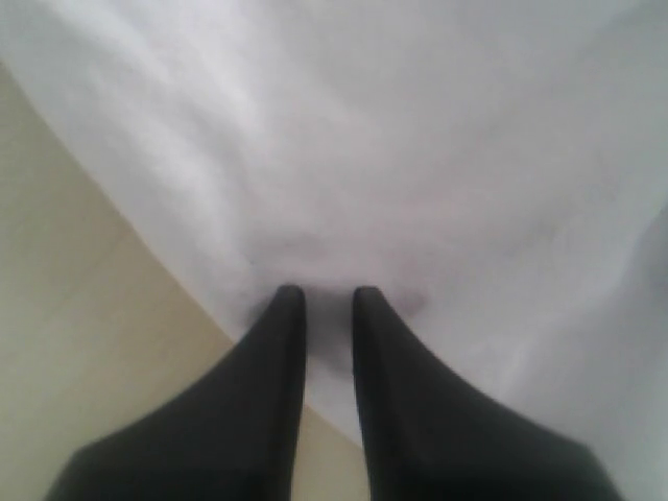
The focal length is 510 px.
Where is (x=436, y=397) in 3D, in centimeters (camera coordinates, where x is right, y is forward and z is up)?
(1.5, 7.5, -2.5)

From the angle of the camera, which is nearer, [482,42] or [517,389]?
[482,42]

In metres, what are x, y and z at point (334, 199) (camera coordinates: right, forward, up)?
(0.001, 0.125, 0.007)

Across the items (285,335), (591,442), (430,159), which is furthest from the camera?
(591,442)

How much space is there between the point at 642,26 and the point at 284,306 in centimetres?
10.9

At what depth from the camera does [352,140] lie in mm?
121

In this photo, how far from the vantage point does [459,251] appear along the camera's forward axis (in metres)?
0.137

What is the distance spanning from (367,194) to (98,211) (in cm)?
6.2

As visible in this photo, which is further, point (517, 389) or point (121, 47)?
point (517, 389)

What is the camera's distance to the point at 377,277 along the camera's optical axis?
0.134m

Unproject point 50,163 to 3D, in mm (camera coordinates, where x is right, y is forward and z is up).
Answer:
(-59, 108, 13)

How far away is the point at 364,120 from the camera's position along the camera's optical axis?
120 mm

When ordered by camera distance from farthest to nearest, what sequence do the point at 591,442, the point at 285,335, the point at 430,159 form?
the point at 591,442 > the point at 430,159 > the point at 285,335

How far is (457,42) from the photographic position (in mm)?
118

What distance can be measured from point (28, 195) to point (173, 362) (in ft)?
0.168

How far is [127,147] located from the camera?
111mm

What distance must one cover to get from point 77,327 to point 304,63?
8.0cm

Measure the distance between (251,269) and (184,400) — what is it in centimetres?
5.6

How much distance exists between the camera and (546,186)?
5.32 inches

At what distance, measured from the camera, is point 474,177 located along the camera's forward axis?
0.428 feet

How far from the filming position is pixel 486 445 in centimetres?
6.1

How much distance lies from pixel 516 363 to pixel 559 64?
84 mm

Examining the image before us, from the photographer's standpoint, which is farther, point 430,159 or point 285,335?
point 430,159
